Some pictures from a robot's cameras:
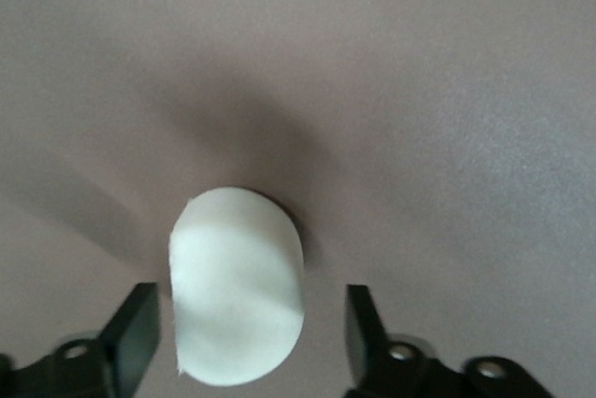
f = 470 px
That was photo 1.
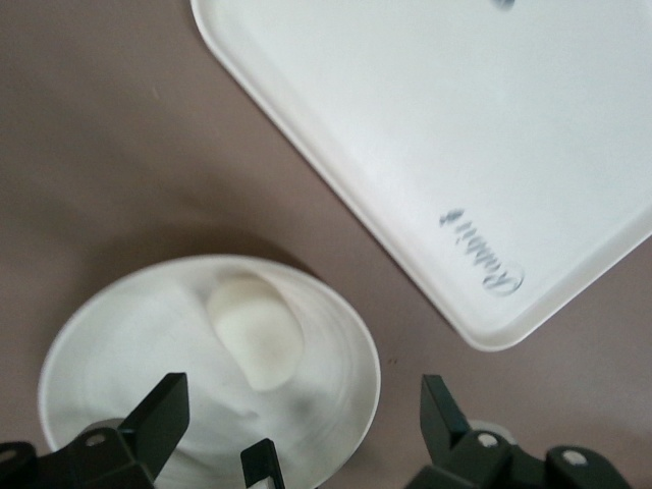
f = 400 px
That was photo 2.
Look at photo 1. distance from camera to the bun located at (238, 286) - 14.0 cm
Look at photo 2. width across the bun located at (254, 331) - 4.4 cm
